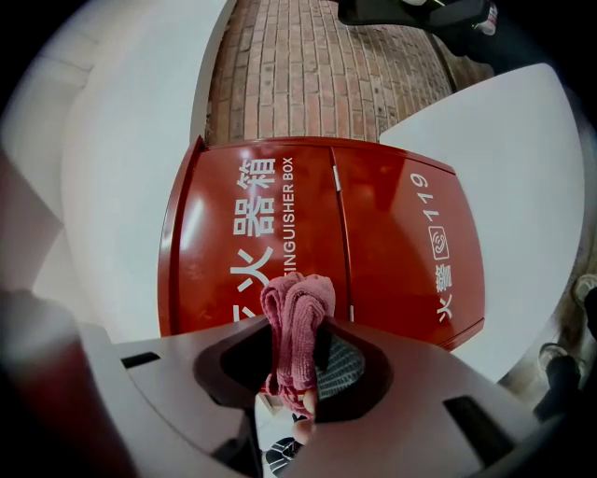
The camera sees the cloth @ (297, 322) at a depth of 0.079 m.
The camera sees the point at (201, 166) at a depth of 0.160 m.
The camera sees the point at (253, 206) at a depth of 0.149 m.
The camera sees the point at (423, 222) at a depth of 0.151 m.
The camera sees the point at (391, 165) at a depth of 0.170 m.
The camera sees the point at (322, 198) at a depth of 0.155 m.
